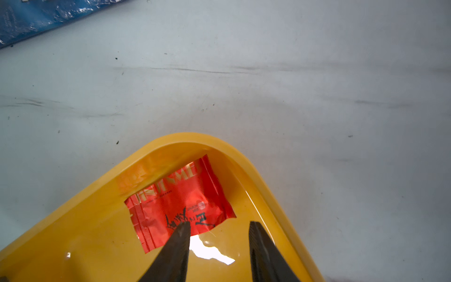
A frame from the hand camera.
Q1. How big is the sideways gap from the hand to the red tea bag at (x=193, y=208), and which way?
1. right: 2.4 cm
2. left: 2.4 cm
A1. 2

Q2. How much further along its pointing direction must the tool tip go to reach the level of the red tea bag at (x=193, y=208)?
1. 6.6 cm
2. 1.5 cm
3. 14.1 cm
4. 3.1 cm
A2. 4

